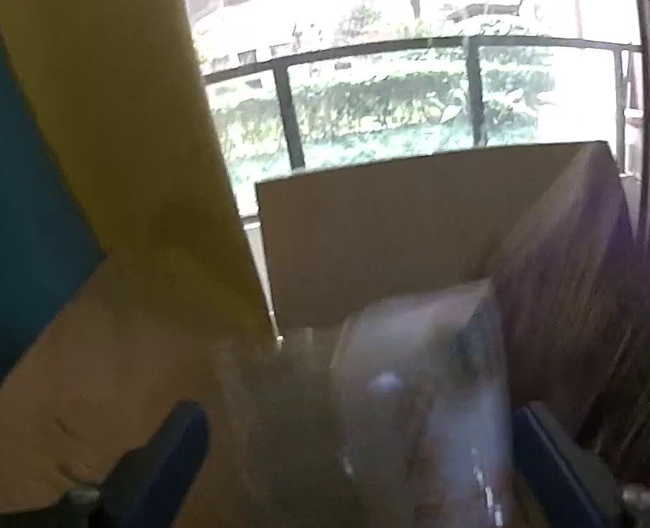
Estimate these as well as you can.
### Need the closer of pixel (358, 63) and pixel (26, 499) to the camera.
pixel (26, 499)

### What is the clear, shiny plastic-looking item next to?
It is next to a brown cardboard panel that stands behind it.

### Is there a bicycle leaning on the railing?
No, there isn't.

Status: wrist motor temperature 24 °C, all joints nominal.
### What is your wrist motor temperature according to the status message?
24 °C

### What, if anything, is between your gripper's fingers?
A clear, shiny plastic-looking item is between the fingers, though it's unclear whether they are gripping it.

### From where this photo was taken, how far away is the open cardboard box located at (394, 235)?
26.9 cm

